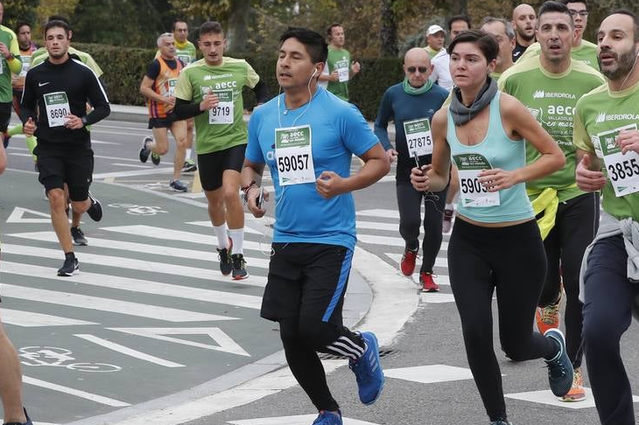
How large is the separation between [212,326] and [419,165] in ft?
9.31

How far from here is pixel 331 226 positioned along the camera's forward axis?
297 inches

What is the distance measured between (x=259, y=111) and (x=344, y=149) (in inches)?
19.4

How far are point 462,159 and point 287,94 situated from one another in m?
0.87

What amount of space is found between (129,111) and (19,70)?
16.8 meters

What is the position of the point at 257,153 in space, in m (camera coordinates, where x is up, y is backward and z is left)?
(0.28, -7.89, 0.30)

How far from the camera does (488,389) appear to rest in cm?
736

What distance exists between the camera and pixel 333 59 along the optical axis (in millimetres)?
23553

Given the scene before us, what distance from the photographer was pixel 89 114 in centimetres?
1324

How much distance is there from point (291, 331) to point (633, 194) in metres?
1.71

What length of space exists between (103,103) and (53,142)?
1.69 feet

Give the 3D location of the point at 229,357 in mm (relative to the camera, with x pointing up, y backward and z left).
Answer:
(-885, -10040, 548)

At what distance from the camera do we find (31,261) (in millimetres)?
13936

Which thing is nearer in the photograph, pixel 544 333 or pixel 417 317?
pixel 544 333

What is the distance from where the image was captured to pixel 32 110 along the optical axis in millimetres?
13405

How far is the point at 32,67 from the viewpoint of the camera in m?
13.7

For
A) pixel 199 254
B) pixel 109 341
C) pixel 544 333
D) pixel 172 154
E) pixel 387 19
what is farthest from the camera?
pixel 387 19

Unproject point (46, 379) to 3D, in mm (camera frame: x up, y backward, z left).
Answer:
(-934, -9155, 1526)

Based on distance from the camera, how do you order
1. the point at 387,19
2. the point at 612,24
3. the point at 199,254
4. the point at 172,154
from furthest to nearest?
the point at 387,19 > the point at 172,154 > the point at 199,254 > the point at 612,24

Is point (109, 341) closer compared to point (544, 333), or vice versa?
point (544, 333)

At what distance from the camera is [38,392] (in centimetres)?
881

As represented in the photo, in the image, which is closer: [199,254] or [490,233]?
[490,233]

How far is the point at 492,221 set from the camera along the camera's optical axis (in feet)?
24.4
